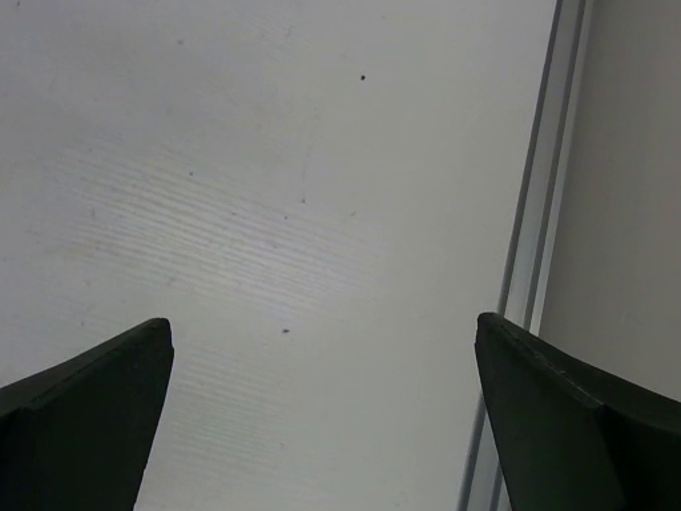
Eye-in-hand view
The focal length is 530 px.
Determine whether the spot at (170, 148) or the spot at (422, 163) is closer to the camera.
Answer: spot at (170, 148)
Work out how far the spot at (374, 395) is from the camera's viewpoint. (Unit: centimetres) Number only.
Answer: 35.6
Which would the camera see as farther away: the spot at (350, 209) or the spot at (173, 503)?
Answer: spot at (350, 209)
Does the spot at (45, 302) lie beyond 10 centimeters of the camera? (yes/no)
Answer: Yes.
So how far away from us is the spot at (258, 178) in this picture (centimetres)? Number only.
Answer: 33.7
